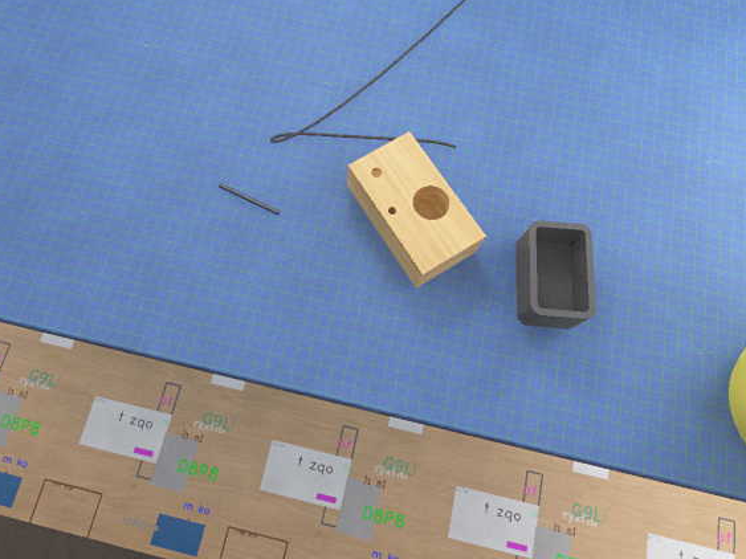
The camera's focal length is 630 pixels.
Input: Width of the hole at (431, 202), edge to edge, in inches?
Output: 1.6 inches
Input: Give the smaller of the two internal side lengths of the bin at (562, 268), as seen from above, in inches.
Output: 2.1 inches
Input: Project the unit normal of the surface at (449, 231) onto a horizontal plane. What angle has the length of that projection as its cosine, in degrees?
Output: 90°
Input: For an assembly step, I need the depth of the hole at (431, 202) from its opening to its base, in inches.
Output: 1.7 inches
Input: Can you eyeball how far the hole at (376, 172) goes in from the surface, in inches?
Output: 0.3 inches
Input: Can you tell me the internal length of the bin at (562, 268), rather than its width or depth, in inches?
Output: 3.5 inches
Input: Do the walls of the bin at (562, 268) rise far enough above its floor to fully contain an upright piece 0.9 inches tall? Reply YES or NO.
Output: YES
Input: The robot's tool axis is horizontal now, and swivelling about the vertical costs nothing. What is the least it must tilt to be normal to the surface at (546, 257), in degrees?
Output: 90°
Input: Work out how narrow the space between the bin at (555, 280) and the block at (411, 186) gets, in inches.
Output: 1.8 inches
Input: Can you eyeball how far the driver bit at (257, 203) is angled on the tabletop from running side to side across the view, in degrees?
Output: 25°
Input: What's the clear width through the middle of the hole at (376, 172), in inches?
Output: 0.5 inches
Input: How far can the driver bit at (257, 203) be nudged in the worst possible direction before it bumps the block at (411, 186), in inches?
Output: 3.3 inches
